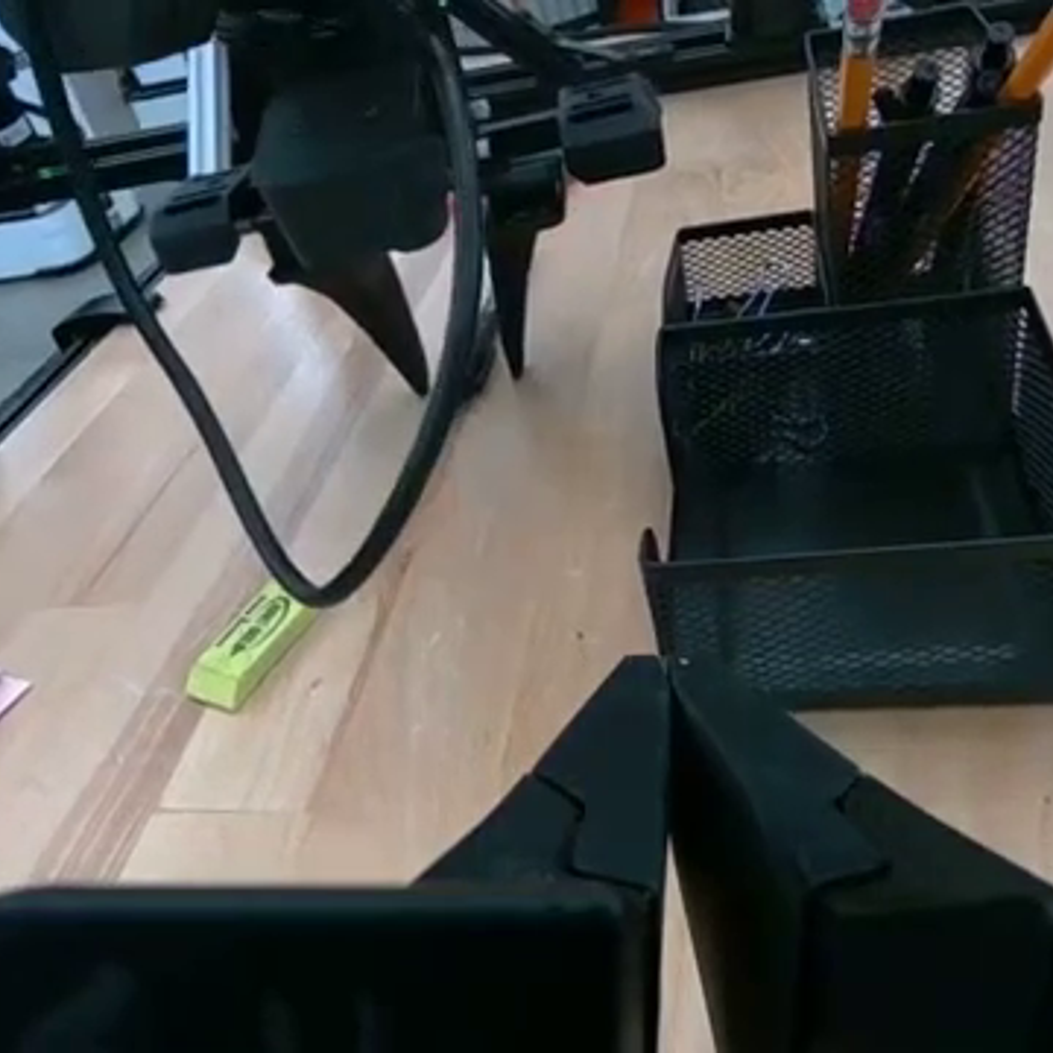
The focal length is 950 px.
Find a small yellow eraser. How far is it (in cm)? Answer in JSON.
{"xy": [273, 624], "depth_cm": 28.7}
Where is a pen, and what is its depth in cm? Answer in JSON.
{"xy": [858, 103], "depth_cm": 22.5}
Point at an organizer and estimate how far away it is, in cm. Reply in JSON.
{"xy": [896, 568], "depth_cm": 19.5}
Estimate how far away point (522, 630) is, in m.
0.275
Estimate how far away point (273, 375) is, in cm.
42.6
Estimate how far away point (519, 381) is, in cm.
37.8
